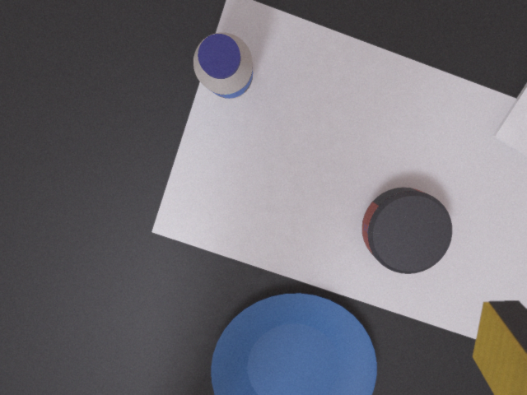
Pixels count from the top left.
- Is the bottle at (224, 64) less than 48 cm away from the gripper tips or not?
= yes
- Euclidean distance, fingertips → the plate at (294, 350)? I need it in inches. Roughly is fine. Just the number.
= 17
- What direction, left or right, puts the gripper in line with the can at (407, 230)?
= right
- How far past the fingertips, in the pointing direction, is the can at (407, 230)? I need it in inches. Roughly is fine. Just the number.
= 13
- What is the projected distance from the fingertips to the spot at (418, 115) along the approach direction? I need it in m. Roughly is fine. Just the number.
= 0.40
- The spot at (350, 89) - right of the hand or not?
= yes
